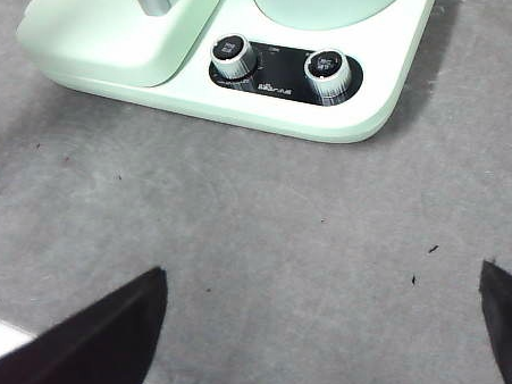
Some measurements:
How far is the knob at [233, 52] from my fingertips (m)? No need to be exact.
0.31 meters

